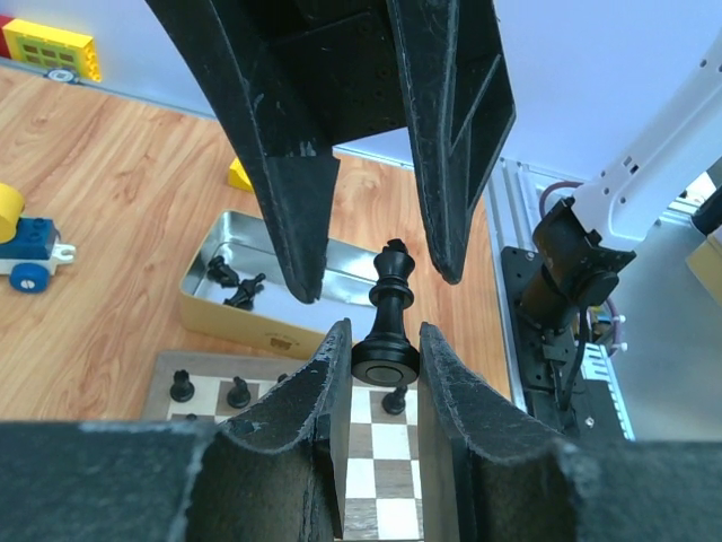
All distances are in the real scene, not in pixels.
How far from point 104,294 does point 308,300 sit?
0.360 metres

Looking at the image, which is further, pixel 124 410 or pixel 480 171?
pixel 124 410

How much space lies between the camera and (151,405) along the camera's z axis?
372 millimetres

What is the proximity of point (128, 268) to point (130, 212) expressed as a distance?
7.5 centimetres

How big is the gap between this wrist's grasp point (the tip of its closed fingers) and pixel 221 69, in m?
0.095

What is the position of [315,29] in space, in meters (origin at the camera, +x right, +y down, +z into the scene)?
(-0.015, -0.081, 0.166)

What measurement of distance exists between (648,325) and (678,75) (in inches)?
14.00

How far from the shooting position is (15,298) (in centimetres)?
43.1

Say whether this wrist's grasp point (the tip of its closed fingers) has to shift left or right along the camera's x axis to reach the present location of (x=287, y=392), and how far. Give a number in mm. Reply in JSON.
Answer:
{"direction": "left", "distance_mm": 22}

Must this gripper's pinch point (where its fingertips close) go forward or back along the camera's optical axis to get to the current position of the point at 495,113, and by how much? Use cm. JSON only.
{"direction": "forward", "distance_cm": 2.7}

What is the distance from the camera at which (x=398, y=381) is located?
0.318ft

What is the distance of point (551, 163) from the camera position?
0.770 m

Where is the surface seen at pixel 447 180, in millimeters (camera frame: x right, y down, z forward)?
(25, -26, 139)

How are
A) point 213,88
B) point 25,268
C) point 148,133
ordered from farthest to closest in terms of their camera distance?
point 148,133 → point 25,268 → point 213,88

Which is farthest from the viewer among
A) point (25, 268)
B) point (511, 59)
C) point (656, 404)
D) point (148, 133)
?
point (511, 59)

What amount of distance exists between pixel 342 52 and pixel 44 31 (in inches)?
26.84

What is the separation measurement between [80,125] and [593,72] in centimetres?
66.3

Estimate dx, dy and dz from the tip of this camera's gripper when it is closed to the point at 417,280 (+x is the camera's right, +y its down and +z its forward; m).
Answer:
(0.057, -0.008, 0.406)

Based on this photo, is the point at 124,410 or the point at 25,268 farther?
the point at 25,268

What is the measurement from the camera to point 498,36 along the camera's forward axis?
6.13 inches

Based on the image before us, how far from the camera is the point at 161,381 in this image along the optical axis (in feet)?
1.264

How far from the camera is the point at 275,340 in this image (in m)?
0.434

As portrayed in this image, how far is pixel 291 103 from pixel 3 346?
362mm

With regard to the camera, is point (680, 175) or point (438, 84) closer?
point (438, 84)

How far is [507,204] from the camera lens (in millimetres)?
693

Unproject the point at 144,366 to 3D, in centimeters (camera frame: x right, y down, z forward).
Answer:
(-17.9, 8.0, 41.7)

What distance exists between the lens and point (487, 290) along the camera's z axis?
0.568 metres
